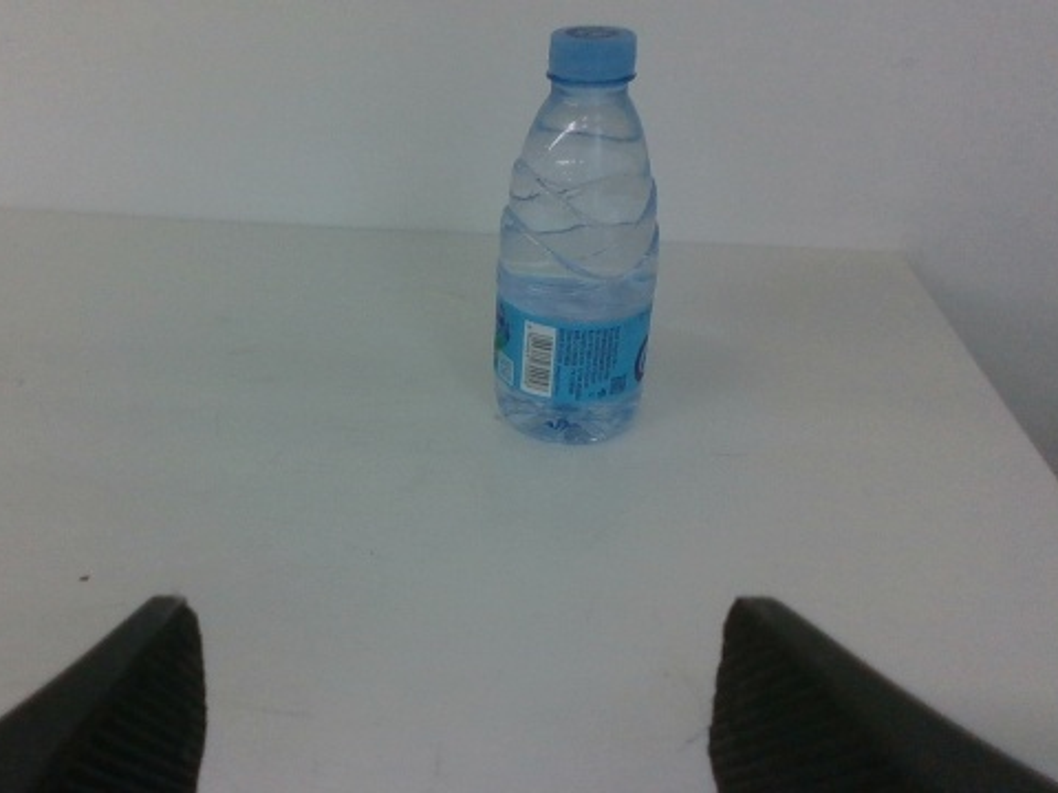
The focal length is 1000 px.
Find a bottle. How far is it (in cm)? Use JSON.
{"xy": [576, 239], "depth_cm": 37.7}
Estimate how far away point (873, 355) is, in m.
0.499
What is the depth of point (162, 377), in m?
0.482
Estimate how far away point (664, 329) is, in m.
0.527
